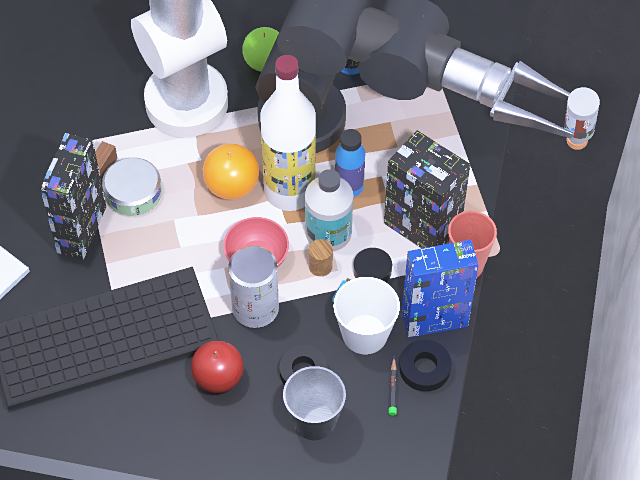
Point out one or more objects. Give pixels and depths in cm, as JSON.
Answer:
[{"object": "cylinder", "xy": [373, 264], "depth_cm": 228.4}, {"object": "bottle", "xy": [288, 139], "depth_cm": 220.1}]

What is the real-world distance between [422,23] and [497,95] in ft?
0.479

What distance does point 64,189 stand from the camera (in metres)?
2.168

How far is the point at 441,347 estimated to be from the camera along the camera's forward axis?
2.219 meters

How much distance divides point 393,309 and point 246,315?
203 mm

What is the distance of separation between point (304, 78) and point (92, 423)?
1.843 feet

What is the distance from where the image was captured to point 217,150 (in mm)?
2327

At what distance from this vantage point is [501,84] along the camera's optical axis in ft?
7.274

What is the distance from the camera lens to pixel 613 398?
8.015ft

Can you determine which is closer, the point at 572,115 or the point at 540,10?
the point at 572,115

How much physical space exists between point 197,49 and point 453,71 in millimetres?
364

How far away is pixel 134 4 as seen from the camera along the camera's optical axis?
100.77 inches

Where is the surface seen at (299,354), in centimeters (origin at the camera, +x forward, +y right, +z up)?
(221.3, -2.8, -15.7)

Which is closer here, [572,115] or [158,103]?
[572,115]

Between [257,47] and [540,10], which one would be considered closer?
[257,47]

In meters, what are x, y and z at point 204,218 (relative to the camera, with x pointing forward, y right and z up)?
(2.349, -0.169, 0.031)

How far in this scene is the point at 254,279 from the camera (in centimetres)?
215.5

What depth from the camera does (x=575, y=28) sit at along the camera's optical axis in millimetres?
3532
